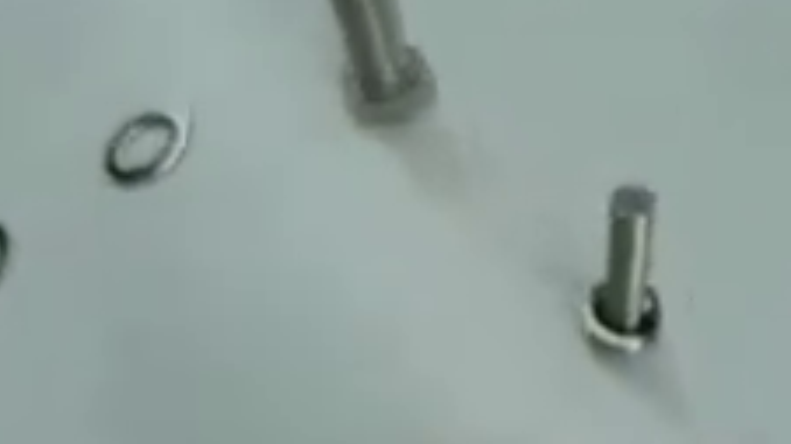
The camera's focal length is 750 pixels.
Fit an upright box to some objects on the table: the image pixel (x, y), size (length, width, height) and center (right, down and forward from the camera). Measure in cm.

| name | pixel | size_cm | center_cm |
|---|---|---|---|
| silver metal bolt | [621, 312] | [1.6, 1.0, 5.7] | [5.3, 1.4, 16.5] |

